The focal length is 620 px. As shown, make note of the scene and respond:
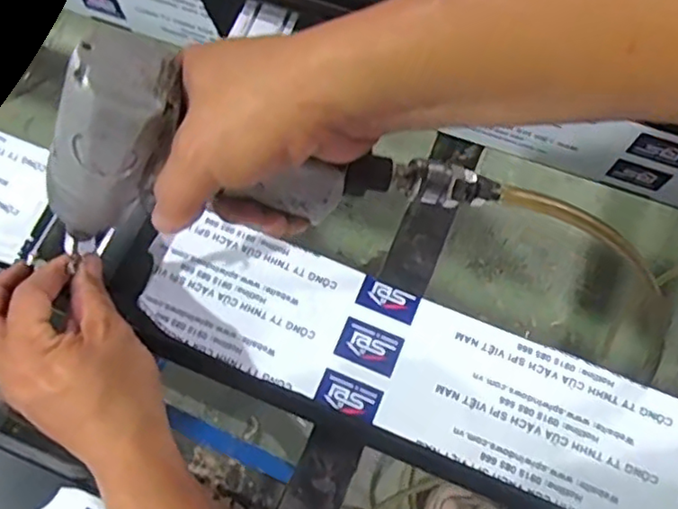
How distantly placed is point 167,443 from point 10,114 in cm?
155.8

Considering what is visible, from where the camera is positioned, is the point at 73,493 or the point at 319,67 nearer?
the point at 319,67

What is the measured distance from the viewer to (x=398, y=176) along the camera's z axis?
0.33 metres

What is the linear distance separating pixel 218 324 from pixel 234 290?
1.08 inches

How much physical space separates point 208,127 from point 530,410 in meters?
0.29

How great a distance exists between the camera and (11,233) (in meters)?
0.47

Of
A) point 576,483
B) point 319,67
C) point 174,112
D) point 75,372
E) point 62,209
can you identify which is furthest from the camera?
point 576,483

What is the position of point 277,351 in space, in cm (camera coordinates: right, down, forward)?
(-4.4, 6.9, 43.9)

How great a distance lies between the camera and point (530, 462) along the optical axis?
1.355 feet

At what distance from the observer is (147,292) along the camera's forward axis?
17.87 inches

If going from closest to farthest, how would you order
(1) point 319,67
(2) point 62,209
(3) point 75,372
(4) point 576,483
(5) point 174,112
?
(1) point 319,67 → (5) point 174,112 → (2) point 62,209 → (3) point 75,372 → (4) point 576,483

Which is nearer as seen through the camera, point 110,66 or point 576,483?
point 110,66

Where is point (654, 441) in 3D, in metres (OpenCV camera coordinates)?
(0.213, 0.126, 0.417)

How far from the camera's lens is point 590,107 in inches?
9.31

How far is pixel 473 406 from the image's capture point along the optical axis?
425 mm

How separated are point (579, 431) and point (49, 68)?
1.68m

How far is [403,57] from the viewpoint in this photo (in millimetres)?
238

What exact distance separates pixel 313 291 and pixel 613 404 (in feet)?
0.73

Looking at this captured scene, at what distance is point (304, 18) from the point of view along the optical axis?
1.588 feet

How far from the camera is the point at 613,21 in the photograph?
0.685ft

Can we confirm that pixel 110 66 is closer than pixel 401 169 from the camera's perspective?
Yes

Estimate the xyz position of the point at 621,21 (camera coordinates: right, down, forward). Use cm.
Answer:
(9.5, -7.8, 20.8)

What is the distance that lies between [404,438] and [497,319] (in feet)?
3.27
